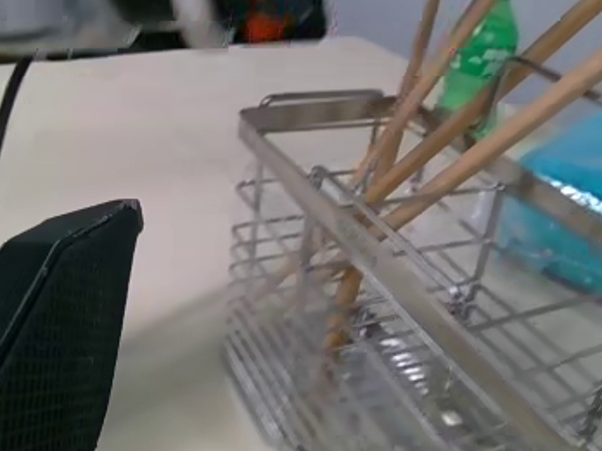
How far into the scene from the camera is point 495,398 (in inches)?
6.39

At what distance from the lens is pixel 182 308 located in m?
0.386

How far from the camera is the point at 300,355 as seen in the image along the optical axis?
28.4 cm

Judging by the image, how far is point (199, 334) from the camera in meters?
0.370

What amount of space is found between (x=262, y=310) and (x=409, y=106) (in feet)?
0.413

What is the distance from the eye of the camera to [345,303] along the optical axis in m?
0.251

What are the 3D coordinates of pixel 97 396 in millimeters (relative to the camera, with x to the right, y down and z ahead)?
(-25, 21, 83)

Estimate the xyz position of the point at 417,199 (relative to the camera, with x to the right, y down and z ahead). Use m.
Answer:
(0.043, -0.010, 0.252)

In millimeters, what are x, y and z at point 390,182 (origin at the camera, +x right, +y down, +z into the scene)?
(32, -16, 250)

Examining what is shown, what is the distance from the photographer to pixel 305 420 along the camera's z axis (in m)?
0.289

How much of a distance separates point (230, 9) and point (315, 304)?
120 millimetres

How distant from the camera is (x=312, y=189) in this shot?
0.732 feet

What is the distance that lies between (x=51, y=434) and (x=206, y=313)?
0.318m

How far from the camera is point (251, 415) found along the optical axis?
0.323 m

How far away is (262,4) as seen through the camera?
0.735ft

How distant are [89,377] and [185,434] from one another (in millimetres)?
244
